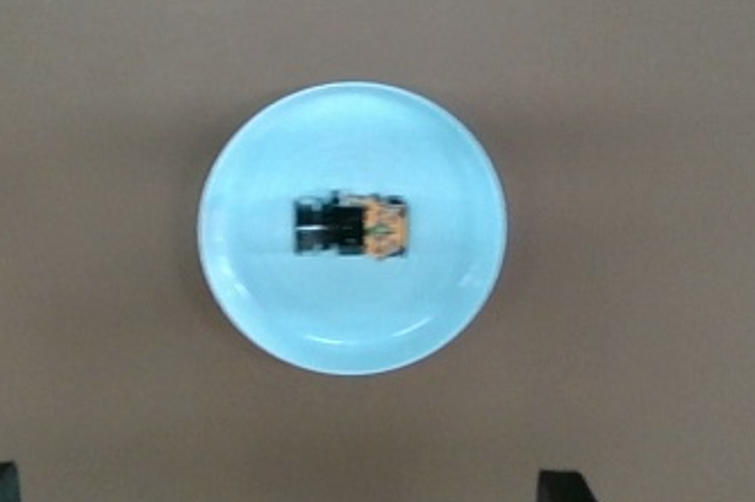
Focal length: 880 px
Across, is the blue plate bigger than 8 centimetres? (Y/N)
Answer:
Y
Find the depth of the blue plate. Measure in centimeters.
Answer:
56.1
